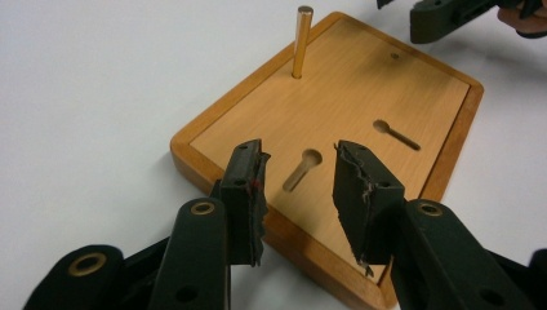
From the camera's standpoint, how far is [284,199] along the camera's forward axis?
125mm

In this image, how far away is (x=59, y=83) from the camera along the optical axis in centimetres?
17.4

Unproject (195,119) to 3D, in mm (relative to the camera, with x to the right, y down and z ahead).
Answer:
(-40, -18, 143)

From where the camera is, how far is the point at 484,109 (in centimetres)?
20.5

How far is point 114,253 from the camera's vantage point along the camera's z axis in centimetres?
5.7

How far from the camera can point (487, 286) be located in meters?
0.05

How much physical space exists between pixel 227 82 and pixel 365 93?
9.0 cm

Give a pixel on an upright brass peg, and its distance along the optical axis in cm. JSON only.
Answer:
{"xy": [299, 39], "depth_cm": 14.8}

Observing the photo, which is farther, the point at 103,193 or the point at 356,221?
the point at 103,193

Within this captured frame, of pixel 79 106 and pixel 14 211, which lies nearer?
pixel 14 211

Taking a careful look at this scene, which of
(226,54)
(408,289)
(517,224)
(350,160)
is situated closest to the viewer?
(408,289)

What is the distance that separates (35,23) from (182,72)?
117mm

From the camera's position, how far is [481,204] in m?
0.16

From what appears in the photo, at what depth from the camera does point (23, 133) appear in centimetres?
15.2

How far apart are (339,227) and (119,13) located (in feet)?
0.75

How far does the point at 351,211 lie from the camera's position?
8.3 cm

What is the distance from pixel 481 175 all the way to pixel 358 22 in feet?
0.45

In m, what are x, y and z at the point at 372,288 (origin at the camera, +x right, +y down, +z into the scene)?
(0.038, 0.052, 0.109)
